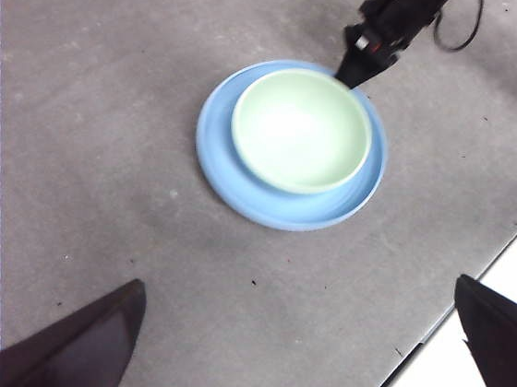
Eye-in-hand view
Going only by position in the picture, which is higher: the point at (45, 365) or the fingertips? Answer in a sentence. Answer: In the picture, the fingertips appear higher than the point at (45, 365).
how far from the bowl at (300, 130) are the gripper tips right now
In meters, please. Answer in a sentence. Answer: The Euclidean distance from the gripper fingertips to the bowl at (300, 130) is 0.378 meters.
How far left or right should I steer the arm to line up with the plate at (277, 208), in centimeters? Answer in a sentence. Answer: The horizontal offset in the image from the tool tip to the plate at (277, 208) is 2.7 centimeters left.
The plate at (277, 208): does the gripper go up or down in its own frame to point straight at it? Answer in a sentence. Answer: In the gripper frame, the vertical direction toward the plate at (277, 208) is down.
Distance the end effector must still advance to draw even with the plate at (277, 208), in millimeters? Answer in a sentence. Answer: The forward offset of the plate at (277, 208) from the gripper's fingertips along the approach axis is 299 millimeters.
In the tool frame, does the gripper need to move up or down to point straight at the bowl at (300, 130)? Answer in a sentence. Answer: In the tool frame, pointing straight at the bowl at (300, 130) requires the gripper to move down.
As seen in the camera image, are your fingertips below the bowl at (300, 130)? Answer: Yes.
